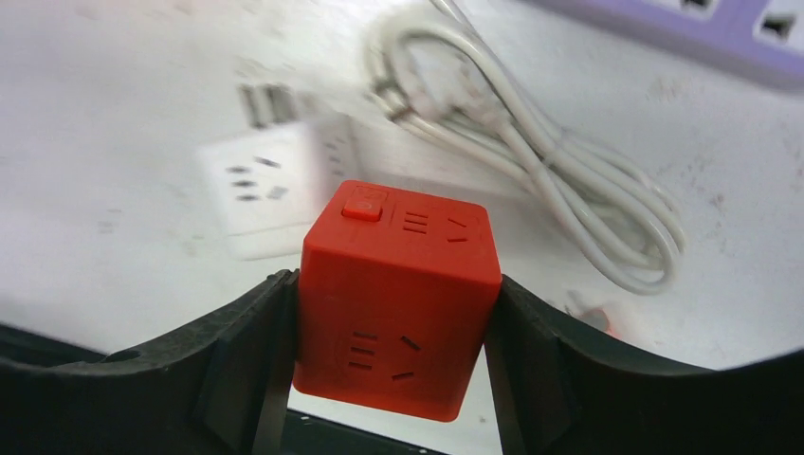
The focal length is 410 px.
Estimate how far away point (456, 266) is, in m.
0.119
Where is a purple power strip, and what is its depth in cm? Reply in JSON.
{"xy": [732, 33], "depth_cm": 15.2}
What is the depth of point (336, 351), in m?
0.128
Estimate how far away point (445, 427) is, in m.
0.276
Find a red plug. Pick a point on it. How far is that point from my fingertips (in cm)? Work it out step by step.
Where the fingertips would meet: at (390, 277), depth ≈ 14.9 cm
Red plug: at (400, 279), depth ≈ 11.6 cm
Ahead = object depth - fingertip depth = 11.6 - 14.9 = -3.3 cm
Right of the fingertips ≈ 0.3 cm
Down from the fingertips ≈ -0.4 cm
Total distance = √(ahead² + right² + down²) = √((-3.3)² + 0.3² + (-0.4)²) = 3.3 cm
